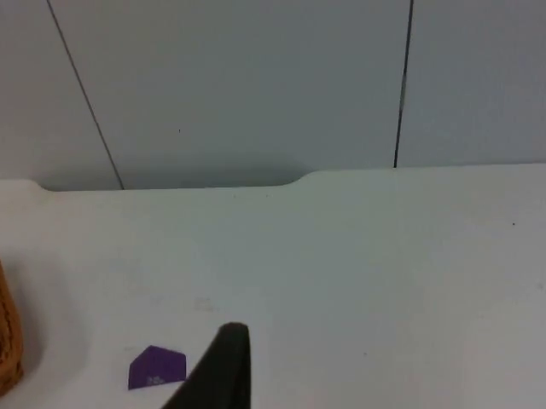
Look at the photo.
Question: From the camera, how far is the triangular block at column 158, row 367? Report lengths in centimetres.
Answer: 53.2 cm

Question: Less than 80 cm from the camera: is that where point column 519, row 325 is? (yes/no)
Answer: yes

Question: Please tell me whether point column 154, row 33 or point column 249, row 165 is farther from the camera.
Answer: point column 249, row 165

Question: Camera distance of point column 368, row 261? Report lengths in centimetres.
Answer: 61.5 cm

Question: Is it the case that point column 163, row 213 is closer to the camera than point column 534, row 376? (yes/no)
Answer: no

